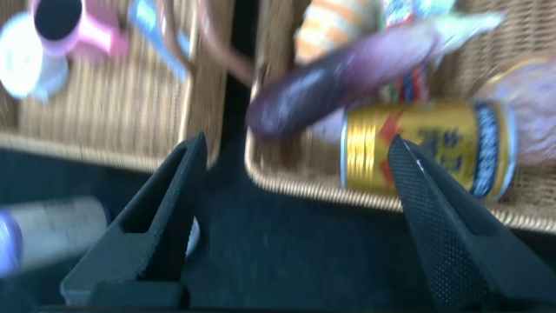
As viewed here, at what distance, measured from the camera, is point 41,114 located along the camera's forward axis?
0.445m

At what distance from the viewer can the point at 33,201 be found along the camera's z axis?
46.1 centimetres

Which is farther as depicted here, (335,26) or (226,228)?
(226,228)

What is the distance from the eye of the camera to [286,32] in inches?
11.06

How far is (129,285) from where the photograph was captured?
6.3 centimetres

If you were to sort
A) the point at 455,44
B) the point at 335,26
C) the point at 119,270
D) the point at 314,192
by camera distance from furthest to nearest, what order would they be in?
the point at 335,26, the point at 314,192, the point at 455,44, the point at 119,270

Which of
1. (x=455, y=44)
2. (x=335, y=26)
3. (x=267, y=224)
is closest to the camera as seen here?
(x=455, y=44)

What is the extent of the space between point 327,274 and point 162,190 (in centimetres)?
23.7

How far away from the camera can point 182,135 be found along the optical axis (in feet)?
0.878

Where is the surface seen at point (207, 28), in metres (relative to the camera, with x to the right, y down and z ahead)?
(-0.049, -0.093, 0.198)

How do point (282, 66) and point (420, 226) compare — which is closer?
point (420, 226)

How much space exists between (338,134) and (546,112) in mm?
134

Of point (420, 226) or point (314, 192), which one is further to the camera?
point (314, 192)

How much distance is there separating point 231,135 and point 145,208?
0.247 metres

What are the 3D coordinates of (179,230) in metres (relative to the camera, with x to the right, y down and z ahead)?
(-0.032, 0.023, 0.092)

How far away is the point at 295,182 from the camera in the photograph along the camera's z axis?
233 mm

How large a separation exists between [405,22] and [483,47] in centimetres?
11.4

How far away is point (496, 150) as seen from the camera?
0.154m

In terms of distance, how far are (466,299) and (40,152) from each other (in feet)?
1.925

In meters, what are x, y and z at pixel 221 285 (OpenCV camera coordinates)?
(-0.063, 0.147, 0.328)

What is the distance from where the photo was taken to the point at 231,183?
0.328m

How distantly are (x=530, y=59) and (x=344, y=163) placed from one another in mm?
140

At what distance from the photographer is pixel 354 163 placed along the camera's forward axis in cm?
18.9
